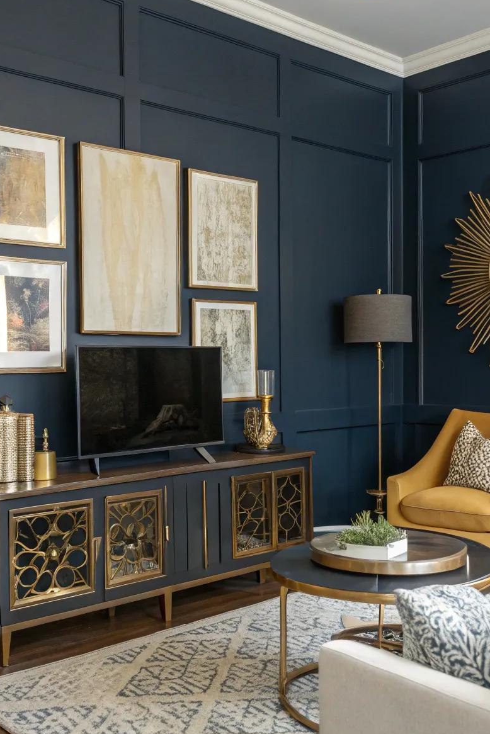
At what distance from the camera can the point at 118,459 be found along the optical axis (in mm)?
3904

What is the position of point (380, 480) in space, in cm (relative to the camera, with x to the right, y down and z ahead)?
(86, 73, 492)

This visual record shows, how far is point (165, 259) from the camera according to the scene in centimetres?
411

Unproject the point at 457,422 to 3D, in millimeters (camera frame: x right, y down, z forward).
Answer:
(1347, 353, 4855)

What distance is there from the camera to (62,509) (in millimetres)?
3264

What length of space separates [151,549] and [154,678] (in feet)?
2.49

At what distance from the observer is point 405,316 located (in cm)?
482

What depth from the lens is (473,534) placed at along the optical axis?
13.3ft

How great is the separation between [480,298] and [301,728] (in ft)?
10.7

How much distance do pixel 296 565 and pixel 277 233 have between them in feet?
8.32

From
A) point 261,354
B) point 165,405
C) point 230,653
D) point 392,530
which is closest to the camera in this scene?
point 392,530

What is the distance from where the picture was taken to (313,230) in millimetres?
4963

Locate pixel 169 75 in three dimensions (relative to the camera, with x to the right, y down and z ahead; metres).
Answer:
(-0.41, -1.59, 4.17)

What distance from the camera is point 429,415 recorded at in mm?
5306

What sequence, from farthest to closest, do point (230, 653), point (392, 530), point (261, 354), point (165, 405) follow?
1. point (261, 354)
2. point (165, 405)
3. point (230, 653)
4. point (392, 530)

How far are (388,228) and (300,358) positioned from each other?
1281 millimetres

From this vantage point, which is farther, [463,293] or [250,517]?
[463,293]

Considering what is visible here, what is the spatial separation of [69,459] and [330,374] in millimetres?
1957

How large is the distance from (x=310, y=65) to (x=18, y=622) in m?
3.67

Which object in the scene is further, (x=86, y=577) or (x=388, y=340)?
(x=388, y=340)

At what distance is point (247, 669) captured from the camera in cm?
299

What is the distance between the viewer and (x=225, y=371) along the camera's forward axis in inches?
174

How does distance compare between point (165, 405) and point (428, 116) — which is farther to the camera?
point (428, 116)
